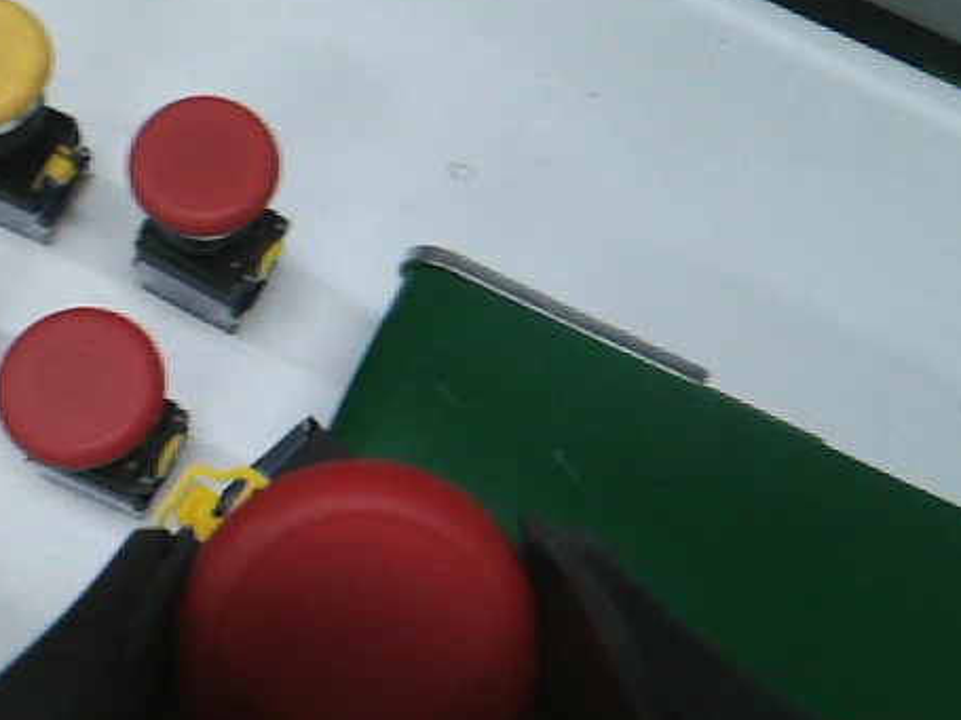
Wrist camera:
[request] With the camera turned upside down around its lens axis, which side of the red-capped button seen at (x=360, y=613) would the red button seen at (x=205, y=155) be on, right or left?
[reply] right
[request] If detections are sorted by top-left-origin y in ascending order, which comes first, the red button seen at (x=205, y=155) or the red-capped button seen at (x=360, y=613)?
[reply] the red button
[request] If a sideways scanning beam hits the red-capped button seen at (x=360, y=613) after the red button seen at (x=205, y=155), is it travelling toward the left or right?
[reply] right
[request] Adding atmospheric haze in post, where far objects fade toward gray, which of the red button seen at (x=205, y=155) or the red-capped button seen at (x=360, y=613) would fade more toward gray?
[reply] the red button
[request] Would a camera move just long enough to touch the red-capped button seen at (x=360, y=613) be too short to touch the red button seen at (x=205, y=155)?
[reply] yes
